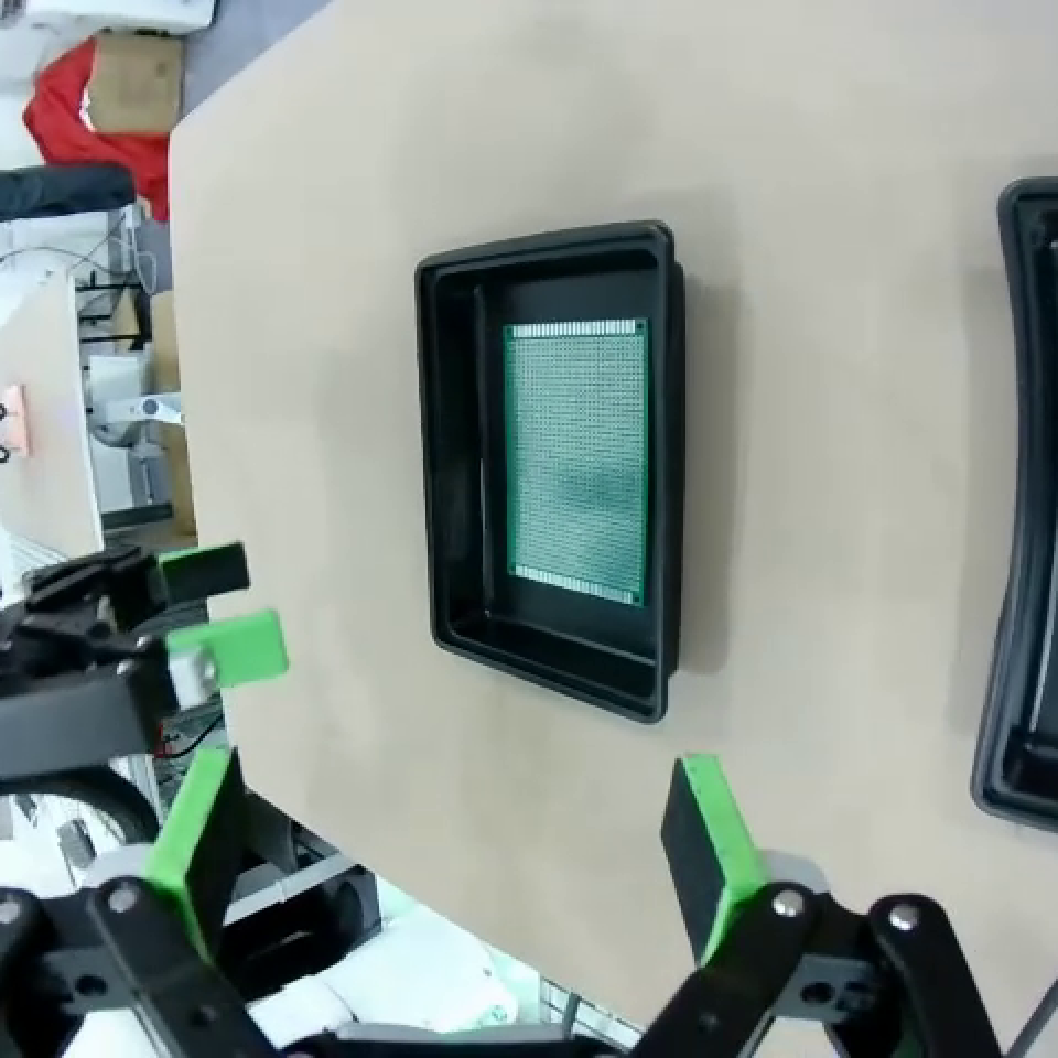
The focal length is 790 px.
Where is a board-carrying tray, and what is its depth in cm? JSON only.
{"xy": [549, 336], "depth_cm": 33.8}
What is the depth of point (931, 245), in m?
0.210
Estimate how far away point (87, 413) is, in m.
1.460
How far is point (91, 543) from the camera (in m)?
1.442
